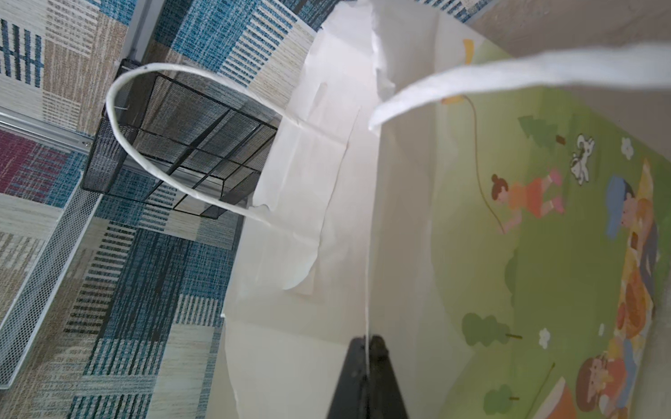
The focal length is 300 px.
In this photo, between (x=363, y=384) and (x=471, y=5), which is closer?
(x=363, y=384)

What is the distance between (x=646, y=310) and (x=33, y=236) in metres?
1.051

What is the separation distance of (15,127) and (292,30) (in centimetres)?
72.0

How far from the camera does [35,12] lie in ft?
1.749

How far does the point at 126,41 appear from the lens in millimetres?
522

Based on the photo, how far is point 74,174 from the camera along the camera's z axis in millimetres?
828

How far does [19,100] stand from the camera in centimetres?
72.5

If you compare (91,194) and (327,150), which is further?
(91,194)

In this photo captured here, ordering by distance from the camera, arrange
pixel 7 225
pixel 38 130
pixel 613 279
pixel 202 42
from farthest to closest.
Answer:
pixel 38 130, pixel 7 225, pixel 202 42, pixel 613 279

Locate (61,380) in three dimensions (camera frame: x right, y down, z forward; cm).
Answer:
(-57.0, 33.1, 72.6)

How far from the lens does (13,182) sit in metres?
0.756

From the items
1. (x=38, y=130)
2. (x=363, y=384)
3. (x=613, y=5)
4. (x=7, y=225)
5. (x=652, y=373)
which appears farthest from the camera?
(x=38, y=130)

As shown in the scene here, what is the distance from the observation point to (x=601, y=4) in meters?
0.295

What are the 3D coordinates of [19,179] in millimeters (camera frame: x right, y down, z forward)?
(-716, -69, 763)

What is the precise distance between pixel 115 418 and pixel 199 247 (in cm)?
39.5

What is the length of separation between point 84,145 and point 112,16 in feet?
1.399

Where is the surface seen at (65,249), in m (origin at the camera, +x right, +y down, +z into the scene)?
(-0.596, 0.079, 0.747)

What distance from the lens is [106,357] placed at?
0.777 meters

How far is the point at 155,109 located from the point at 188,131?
0.276 feet

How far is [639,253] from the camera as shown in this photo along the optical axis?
197 millimetres

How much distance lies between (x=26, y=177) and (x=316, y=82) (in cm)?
89.8

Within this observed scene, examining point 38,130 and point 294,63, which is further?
point 38,130

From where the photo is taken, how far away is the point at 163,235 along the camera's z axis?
0.916m
